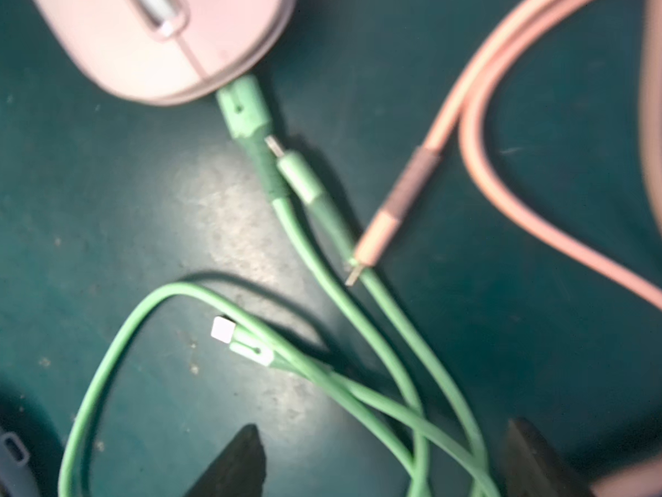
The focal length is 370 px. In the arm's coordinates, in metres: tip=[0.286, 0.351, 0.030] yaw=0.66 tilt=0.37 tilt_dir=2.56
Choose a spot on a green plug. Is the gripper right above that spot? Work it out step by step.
Green plug: at (247, 110)
Spot straight below the gripper: (384, 416)
Offset right in the picture ≈ -0.037 m
Offset up in the picture ≈ 0.082 m
Picture right, in the arm's axes = (cos(yaw), sin(yaw)) = (cos(0.66), sin(0.66)) = (0.790, 0.613)
Picture up, in the arm's axes = (-sin(yaw), cos(yaw)) = (-0.613, 0.790)
Move = offset right × picture right + offset up × picture up = -0.037 × (0.790, 0.613) + 0.082 × (-0.613, 0.790) = (-0.079, 0.042) m
Target = tip + move = (0.286, 0.351) + (-0.079, 0.042) = (0.207, 0.393) m
Distance to move = √((-0.079)² + 0.042²) = 0.089 m
Lined up (within 0.02 m)? 0.089 ≥ 0.02, so no
